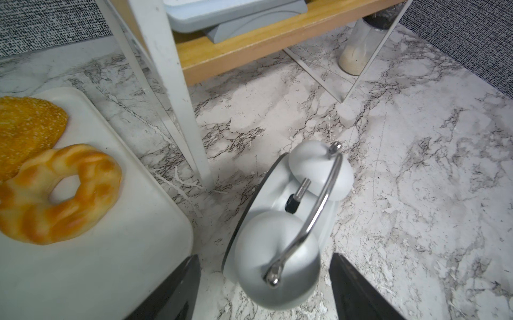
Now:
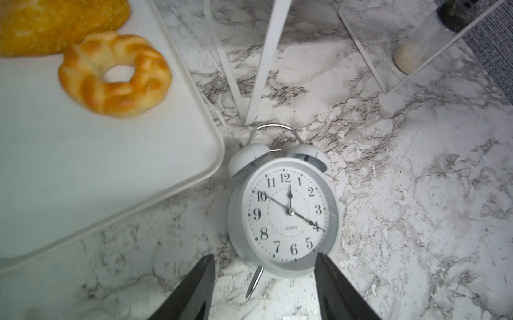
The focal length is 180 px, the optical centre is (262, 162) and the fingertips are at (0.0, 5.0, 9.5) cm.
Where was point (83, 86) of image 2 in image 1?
[24, 223]
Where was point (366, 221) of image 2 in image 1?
[359, 246]
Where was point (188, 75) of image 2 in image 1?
[137, 161]
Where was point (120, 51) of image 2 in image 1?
[60, 167]
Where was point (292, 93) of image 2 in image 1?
[249, 138]
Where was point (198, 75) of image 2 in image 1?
[149, 155]
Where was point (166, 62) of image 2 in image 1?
[112, 157]
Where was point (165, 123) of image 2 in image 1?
[124, 223]
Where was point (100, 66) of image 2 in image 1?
[42, 190]
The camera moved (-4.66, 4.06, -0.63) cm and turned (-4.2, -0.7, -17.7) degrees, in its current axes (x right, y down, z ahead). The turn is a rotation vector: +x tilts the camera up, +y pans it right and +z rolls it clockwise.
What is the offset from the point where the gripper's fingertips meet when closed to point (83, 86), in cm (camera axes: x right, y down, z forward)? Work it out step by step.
Match in image 1: (24, 223)
Lens distortion: small
Corrected for the turn = (24, 223) rotated by (4.2, 0.7, 17.7) degrees = (26, 136)
Parallax in x = 26 - 83 = -57 px
Pixels from centre = 26 - 262 = -236 px
Depth = (focal length · move right - pixels from centre · move ahead) / parallax = (180 · (-4.66) - (-236) · (-0.63)) / (-57) = (-838.8 - 148.68) / (-57) = -987.48 / (-57) = 17.3 cm
Right of the camera ≈ -17.3 cm
Down from the camera ≈ -6.9 cm
From the fingertips = (right, down, depth) - fingertips = (-17.3, -6.9, 17.3) - (0.0, 5.0, 9.5) = (-17.3, -11.9, 7.8) cm
Would closing now pinch that exact spot? no
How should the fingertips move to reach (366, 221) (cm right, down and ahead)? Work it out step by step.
Match in image 1: (359, 246)
Lens distortion: small
Corrected for the turn = (359, 246) rotated by (4.2, 0.7, 17.7) degrees = (331, 256)
Parallax in x = 331 - 366 = -35 px
Pixels from centre = 331 - 262 = 69 px
Depth = (focal length · move right - pixels from centre · move ahead) / parallax = (180 · (-4.66) - 69 · (-0.63)) / (-35) = (-838.8 - (-43.47)) / (-35) = -795.33 / (-35) = 22.7 cm
Right of the camera ≈ 13.2 cm
Down from the camera ≈ 7.0 cm
From the fingertips = (right, down, depth) - fingertips = (13.2, 7.0, 22.7) - (0.0, 5.0, 9.5) = (13.2, 2.0, 13.2) cm
Would closing now pinch that exact spot? no
